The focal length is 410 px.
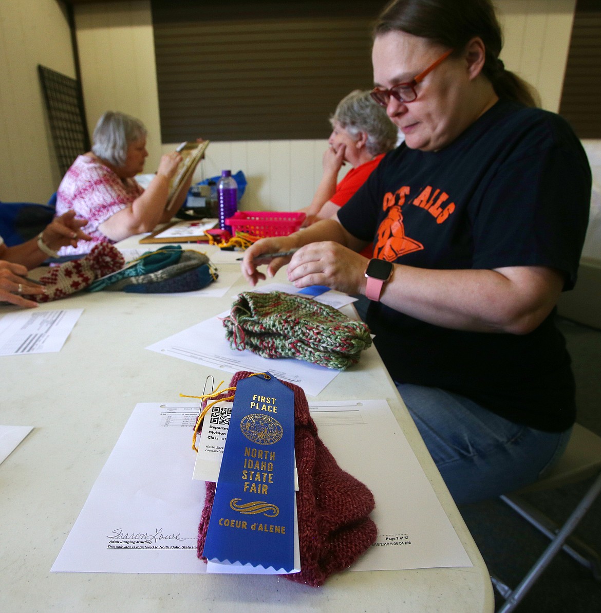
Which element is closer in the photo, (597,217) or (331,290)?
(331,290)

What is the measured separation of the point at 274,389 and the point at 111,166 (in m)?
2.01

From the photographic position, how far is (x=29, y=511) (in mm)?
416

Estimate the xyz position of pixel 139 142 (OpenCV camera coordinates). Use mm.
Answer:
(-820, -840, 2109)

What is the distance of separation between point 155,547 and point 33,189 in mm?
2648

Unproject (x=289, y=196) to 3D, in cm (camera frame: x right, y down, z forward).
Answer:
(-8, -82, 308)

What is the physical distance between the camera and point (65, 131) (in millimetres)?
2701

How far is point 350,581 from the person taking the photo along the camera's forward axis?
35 centimetres

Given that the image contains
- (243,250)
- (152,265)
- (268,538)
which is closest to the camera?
(268,538)

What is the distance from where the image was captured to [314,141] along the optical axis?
9.45 ft

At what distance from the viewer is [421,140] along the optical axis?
3.12 feet

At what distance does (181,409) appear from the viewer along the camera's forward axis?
0.58 metres

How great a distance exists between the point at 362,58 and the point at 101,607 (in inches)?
120

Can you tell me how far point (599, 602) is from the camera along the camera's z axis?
1054mm

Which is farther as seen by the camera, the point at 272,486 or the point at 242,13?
the point at 242,13

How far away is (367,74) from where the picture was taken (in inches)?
106

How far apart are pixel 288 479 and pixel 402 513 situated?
0.12 metres

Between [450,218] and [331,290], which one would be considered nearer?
[450,218]

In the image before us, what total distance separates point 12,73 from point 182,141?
39.8 inches

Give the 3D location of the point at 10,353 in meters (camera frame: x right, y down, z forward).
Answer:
(-0.53, 0.09, 0.75)

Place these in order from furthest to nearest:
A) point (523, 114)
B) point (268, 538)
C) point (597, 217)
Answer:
point (597, 217)
point (523, 114)
point (268, 538)

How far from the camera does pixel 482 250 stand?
2.52ft

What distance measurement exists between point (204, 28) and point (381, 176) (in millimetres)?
2217
